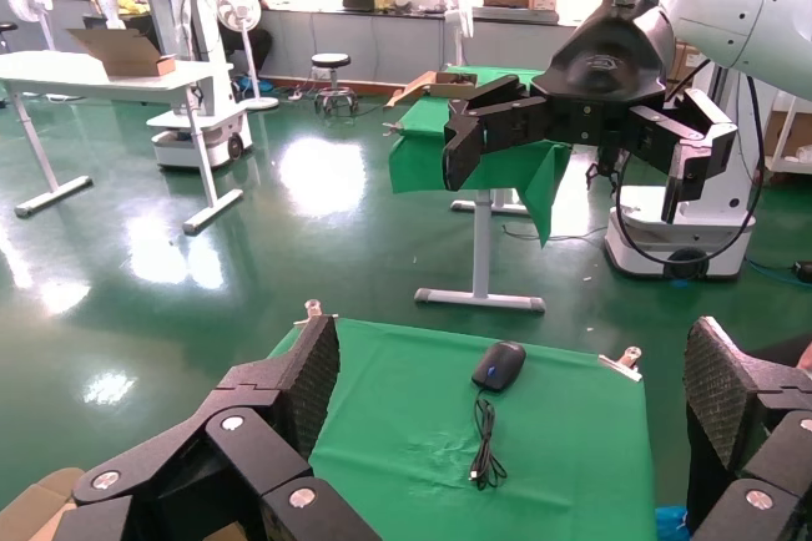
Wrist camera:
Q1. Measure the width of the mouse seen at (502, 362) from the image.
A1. About 6 centimeters.

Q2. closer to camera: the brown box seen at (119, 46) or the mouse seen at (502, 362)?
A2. It looks like the mouse is nearer.

